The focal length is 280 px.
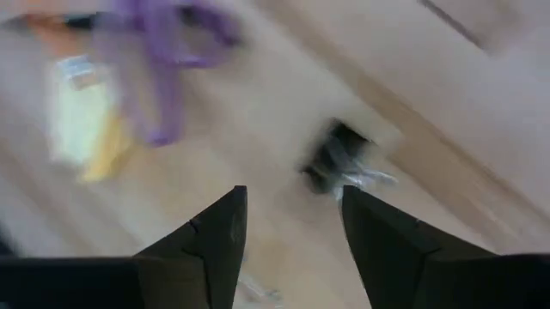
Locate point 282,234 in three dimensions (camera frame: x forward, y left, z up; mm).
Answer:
(165, -5, -47)

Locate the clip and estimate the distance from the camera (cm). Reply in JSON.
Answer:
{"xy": [341, 163], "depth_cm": 14.3}

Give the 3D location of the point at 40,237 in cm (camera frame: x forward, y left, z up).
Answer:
(27.8, 23.6, -8.3)

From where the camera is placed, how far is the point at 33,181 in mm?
261

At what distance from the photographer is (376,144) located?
5.30 inches

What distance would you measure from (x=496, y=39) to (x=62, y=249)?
0.361 m

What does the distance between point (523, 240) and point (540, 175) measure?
0.029 meters

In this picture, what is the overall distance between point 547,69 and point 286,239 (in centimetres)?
14.1

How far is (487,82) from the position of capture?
113 mm

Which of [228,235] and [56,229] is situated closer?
[228,235]

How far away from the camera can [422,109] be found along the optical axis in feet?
0.407

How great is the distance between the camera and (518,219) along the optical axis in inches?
4.60

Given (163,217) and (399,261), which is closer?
(399,261)

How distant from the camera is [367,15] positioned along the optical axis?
12.6cm

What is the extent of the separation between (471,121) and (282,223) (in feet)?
0.350

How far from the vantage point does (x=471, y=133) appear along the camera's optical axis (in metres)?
0.118

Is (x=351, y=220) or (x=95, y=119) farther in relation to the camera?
(x=95, y=119)

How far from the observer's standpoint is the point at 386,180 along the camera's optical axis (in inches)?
5.36
